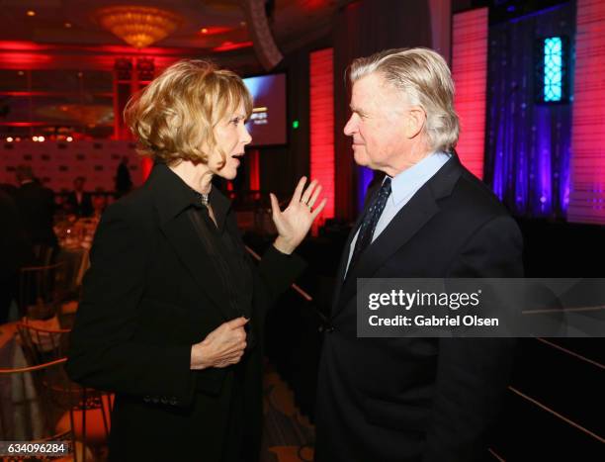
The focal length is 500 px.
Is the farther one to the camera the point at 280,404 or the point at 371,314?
the point at 280,404

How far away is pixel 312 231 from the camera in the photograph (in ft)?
34.9

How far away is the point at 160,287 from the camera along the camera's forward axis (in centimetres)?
135

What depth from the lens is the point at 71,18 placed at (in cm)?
1122

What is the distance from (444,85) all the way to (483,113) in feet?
22.6

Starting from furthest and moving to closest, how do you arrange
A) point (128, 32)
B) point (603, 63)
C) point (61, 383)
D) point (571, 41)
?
point (128, 32)
point (571, 41)
point (603, 63)
point (61, 383)

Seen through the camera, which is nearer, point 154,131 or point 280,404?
point 154,131

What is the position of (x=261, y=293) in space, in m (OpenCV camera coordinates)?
(-0.14, 0.21, 1.73)

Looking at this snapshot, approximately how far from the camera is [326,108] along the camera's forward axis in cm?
1120

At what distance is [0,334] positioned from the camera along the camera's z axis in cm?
276

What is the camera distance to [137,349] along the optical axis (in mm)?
1288

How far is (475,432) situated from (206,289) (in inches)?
30.8

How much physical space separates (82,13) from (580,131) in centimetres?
995

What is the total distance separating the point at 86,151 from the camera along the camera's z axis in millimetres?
13461

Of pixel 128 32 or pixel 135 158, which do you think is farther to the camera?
pixel 135 158

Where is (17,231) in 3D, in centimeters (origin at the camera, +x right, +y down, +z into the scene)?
(-237, 1, 417)

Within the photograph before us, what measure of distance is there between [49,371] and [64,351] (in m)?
0.54

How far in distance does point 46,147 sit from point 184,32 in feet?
15.6

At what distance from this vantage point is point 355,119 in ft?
5.10

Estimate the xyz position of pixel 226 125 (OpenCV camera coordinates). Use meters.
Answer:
(-0.22, -0.31, 1.48)

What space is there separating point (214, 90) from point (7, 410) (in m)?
2.08

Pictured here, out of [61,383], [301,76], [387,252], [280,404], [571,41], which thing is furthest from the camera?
[301,76]

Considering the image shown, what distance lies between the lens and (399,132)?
57.2 inches
